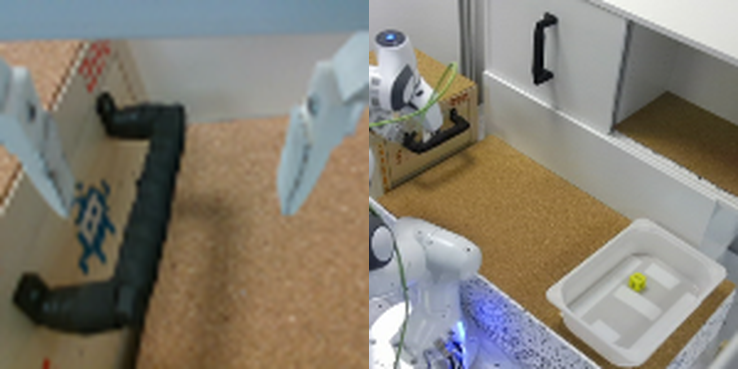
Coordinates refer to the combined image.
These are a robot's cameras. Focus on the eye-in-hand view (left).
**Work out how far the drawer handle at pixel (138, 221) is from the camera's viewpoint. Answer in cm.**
approx. 32.8 centimetres

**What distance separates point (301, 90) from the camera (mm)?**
approx. 586 millimetres

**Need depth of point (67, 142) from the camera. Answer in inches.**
approx. 14.4 inches

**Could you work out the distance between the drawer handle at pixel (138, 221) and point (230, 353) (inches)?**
approx. 6.4 inches

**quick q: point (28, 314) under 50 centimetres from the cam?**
yes

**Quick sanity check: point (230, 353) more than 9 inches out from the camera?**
yes

